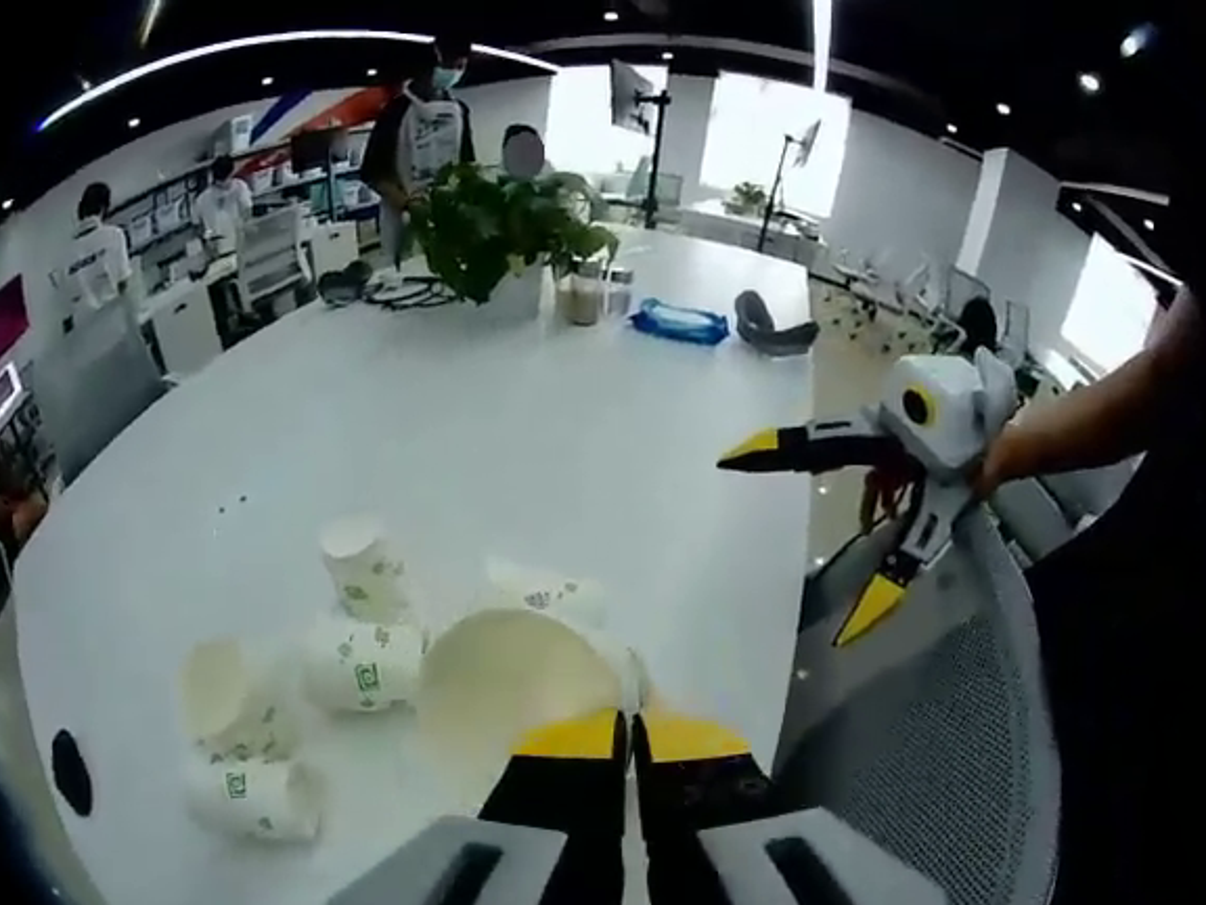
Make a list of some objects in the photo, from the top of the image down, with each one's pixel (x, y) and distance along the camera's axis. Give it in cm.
green potted plant: [746, 200], 334.4 cm
green potted plant: [478, 231], 56.6 cm
clear glass jar: [620, 281], 77.9 cm
clear glass jar: [585, 288], 73.6 cm
gray mesh chair: [959, 288], 199.4 cm
blue wet wipes pack: [656, 317], 75.6 cm
dark gray curved object: [754, 321], 78.3 cm

